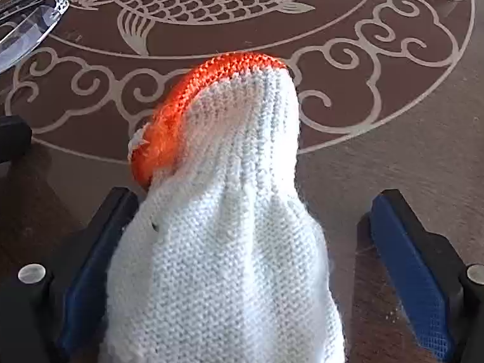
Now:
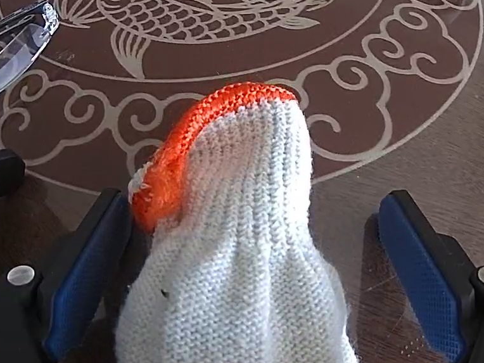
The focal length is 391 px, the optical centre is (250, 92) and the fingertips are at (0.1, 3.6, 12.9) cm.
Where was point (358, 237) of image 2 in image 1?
[350, 223]
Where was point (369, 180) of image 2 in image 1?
[357, 151]
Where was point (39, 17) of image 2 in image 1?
out of view
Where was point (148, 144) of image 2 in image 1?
[149, 114]
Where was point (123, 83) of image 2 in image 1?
[127, 60]
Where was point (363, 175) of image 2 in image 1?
[351, 146]
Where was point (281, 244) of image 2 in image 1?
[266, 191]
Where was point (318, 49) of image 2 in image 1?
[312, 32]
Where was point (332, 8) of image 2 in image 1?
out of view
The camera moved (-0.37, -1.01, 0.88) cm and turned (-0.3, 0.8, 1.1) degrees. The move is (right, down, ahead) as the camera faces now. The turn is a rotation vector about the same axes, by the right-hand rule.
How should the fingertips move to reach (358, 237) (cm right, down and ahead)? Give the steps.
Same point in image 1: (350, 223)
Lens distortion: too large to triangulate
Depth ≈ 11.4 cm
Right of the camera ≈ 3.4 cm
Down from the camera ≈ 4.6 cm
Offset = (right, down, depth) - fingertips = (3.4, 4.6, 11.4) - (0.1, 3.6, 12.9) = (3.3, 1.0, -1.5) cm
Is that point where the fingertips would close? maybe
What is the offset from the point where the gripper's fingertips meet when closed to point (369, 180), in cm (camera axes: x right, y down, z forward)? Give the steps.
Same point in image 1: (357, 151)
Lens distortion: small
With the camera's turn undone = (357, 151) rotated by (0.3, -0.8, -1.1) degrees = (352, 147)
Shift in y = 147 - 180 = -33 px
Pixels from centre = 147 - 92 = 55 px
Depth = (focal length × move down - pixels from centre × move ahead) / shift = (391 × (-1.01) - 55 × 0.88) / (-33) = (-394.91 - 48.4) / (-33) = -443.31 / (-33) = 13.4 cm
Right of the camera ≈ 4.3 cm
Down from the camera ≈ 3.2 cm
Offset = (right, down, depth) - fingertips = (4.3, 3.2, 13.4) - (0.1, 3.6, 12.9) = (4.2, -0.4, 0.5) cm
Is that point where the fingertips would close? maybe
